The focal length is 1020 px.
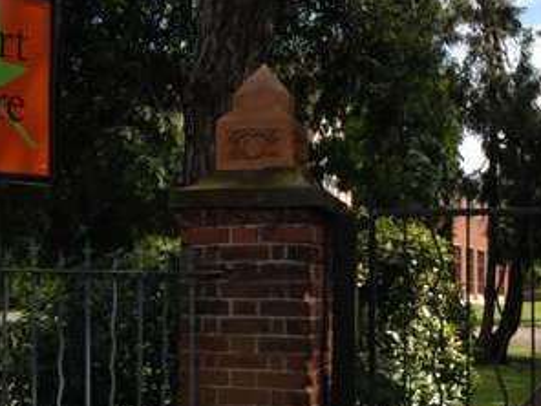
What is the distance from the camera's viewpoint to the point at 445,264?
8.84m

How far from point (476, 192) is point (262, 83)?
16.3m

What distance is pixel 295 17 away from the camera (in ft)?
34.8

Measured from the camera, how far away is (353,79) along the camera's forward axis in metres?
11.0

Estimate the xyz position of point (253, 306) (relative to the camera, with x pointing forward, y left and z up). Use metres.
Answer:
(4.68, 0.08, -0.47)

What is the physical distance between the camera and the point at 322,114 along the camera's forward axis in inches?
451

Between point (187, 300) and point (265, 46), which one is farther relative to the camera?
point (265, 46)

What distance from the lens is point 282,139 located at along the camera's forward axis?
4.78m

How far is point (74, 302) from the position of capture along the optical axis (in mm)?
5971

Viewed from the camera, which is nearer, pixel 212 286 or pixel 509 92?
pixel 212 286

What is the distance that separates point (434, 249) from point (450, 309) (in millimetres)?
580

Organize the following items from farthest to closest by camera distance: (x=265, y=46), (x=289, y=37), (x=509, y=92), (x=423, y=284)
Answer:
1. (x=509, y=92)
2. (x=289, y=37)
3. (x=423, y=284)
4. (x=265, y=46)

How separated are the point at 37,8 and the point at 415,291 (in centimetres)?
482

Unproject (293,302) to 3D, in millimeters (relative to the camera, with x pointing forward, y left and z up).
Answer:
(4624, -101, -450)

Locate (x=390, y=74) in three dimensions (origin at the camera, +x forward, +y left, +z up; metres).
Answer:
(10.89, -1.24, 1.34)

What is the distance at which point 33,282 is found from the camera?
177 inches

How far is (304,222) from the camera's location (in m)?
4.67

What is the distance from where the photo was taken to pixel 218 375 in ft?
15.5

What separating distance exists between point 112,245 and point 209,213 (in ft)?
17.5

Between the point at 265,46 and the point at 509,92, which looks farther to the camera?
the point at 509,92

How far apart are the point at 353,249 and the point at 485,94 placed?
1739cm

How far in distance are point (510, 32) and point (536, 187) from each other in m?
11.3

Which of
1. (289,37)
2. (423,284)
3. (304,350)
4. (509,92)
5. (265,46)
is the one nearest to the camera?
(304,350)
